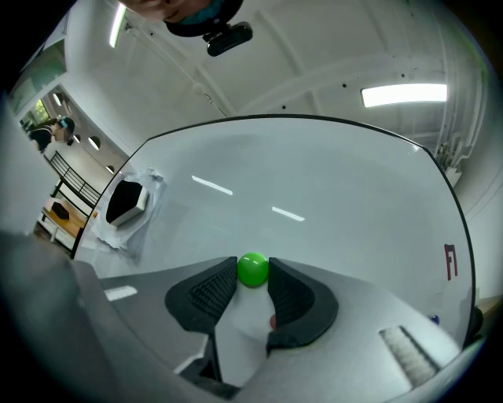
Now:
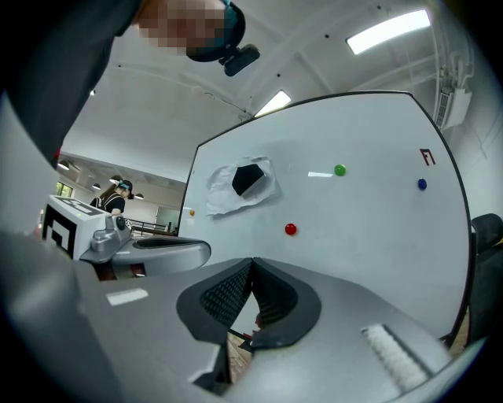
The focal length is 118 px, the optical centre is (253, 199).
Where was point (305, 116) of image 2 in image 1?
[258, 132]
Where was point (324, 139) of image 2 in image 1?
[263, 176]
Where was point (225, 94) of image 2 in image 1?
[228, 105]
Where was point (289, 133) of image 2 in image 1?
[217, 150]
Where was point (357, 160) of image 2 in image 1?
[315, 256]
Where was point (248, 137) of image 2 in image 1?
[179, 143]
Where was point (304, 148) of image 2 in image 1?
[217, 182]
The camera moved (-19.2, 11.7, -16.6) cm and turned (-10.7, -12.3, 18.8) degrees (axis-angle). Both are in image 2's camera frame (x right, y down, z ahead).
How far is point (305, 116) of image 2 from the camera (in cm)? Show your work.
Same point in image 1: (258, 132)
Lens distortion: too large to triangulate
Depth: about 37.4 cm
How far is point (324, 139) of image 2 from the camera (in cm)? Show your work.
Same point in image 1: (263, 176)
Lens distortion: too large to triangulate
Depth: about 31.6 cm
